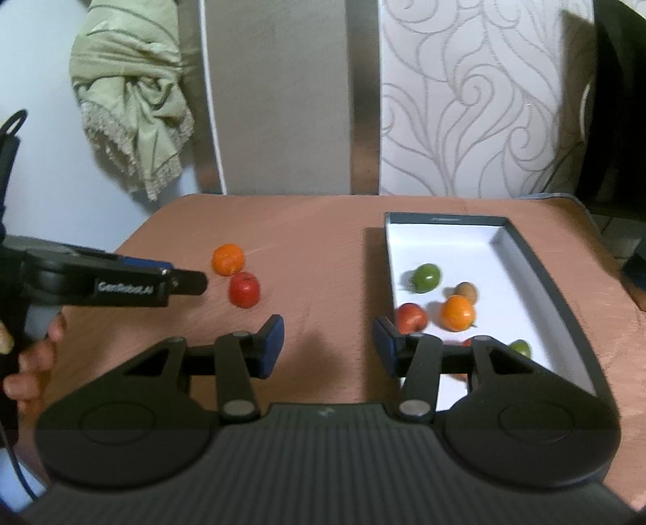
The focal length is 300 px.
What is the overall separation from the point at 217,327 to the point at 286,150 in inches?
15.79

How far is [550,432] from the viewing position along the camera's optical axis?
39mm

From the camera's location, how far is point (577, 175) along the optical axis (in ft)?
1.570

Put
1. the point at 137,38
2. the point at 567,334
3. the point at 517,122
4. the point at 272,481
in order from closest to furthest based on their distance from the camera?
1. the point at 272,481
2. the point at 567,334
3. the point at 137,38
4. the point at 517,122

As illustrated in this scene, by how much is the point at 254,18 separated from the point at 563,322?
650mm

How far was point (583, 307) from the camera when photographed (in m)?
0.257

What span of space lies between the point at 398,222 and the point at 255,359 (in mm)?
312

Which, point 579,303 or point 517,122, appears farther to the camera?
point 517,122

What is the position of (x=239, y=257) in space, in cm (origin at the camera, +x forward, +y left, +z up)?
(34.0, 10.4, -0.9)

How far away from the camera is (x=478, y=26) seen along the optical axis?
414 mm

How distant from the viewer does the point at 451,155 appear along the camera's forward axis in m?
0.577

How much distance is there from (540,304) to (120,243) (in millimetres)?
800

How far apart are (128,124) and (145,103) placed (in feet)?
0.232

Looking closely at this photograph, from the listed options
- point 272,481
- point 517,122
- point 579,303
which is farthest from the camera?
point 517,122

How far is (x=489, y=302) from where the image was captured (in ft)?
0.929

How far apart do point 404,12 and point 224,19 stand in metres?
0.344

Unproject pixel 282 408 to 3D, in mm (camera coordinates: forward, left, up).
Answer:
(56, 10, -33)

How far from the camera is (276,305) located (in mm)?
300

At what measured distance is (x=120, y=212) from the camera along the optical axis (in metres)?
0.581

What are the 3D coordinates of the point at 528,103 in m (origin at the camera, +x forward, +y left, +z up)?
(0.479, -0.428, 0.315)

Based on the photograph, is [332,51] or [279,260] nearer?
[279,260]

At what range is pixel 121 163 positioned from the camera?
46.3 cm

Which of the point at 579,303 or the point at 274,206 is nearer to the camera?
the point at 579,303
